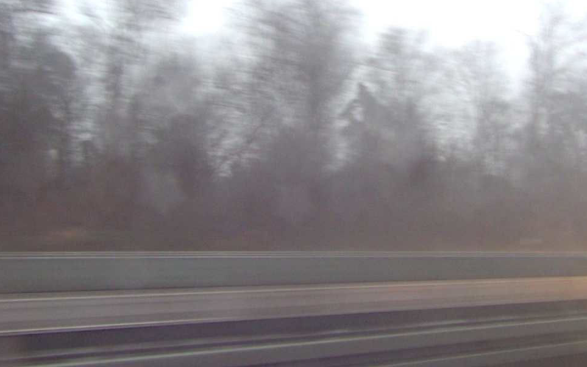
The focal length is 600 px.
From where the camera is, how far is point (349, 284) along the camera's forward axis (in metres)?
4.36

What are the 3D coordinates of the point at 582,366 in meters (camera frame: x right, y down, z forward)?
(2.52, 1.53, 5.16)

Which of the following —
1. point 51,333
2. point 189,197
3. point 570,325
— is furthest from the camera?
point 189,197

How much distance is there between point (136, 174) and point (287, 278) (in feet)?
98.5

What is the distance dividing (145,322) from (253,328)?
74cm

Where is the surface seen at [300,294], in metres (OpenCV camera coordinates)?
(0.05, 0.75, 4.15)

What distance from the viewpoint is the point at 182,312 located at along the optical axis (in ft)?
13.0

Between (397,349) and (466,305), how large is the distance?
1789mm

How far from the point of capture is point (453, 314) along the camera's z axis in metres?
4.91

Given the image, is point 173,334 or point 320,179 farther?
point 320,179

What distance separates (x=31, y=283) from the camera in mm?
3097

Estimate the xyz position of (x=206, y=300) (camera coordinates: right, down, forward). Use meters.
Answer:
(-0.53, 0.69, 3.62)

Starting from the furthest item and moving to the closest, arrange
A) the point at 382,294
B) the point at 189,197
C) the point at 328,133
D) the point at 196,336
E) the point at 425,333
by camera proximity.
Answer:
the point at 328,133, the point at 189,197, the point at 382,294, the point at 425,333, the point at 196,336

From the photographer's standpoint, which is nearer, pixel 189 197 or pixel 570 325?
pixel 570 325

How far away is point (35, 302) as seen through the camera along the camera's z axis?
3.28 metres

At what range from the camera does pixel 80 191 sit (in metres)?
33.5

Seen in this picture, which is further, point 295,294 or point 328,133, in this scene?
point 328,133

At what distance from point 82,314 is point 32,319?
0.91ft

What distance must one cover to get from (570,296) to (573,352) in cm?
125

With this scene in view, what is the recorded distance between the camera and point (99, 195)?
29.1 meters

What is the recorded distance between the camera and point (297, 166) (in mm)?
33789

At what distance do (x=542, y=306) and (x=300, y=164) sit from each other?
27.8 metres

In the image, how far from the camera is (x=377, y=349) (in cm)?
408
